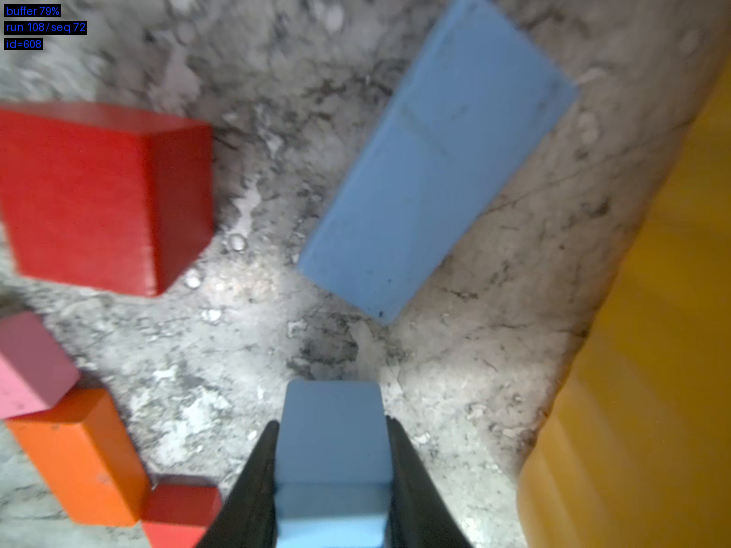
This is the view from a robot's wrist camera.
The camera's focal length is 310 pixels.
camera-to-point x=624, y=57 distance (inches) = 2.8
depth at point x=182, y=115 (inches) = 2.8
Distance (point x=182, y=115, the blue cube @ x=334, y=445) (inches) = 3.4
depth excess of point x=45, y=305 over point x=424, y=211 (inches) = 0.9
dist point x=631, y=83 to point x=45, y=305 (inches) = 6.9
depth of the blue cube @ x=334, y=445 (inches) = 3.1
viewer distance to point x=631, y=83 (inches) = 2.9
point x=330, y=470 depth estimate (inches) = 2.9
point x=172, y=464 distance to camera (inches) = 5.0
